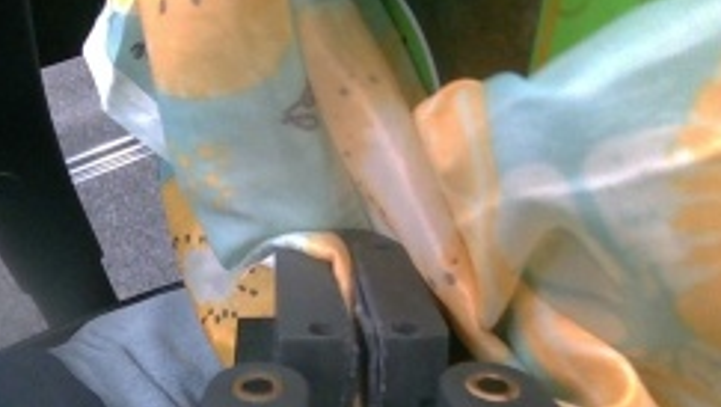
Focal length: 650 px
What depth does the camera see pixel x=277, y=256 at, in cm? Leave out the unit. 10.0
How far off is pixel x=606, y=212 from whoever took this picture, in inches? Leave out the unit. 3.4
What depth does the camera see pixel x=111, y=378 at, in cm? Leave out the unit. 27.3
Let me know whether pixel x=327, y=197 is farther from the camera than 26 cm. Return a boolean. False
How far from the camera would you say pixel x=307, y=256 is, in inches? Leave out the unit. 4.0
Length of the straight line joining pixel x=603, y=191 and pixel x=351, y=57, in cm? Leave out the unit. 4.7
